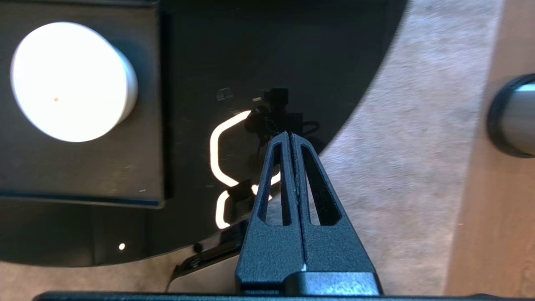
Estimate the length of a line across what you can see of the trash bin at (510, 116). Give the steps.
Physical size ~ 20.4 cm
Endpoints: (510, 81), (510, 155)
Apparent size = 155 - 81 = 74 px
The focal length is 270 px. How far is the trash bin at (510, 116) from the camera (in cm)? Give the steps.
Distance from the camera = focal length * physical size / apparent size = 270 * 20.4 / 74 = 74.4 cm
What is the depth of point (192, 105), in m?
0.334
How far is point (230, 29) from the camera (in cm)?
31.4
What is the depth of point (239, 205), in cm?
35.6
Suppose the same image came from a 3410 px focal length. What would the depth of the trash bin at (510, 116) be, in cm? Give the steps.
Distance from the camera = focal length * physical size / apparent size = 3410 * 20.4 / 74 = 940.1 cm
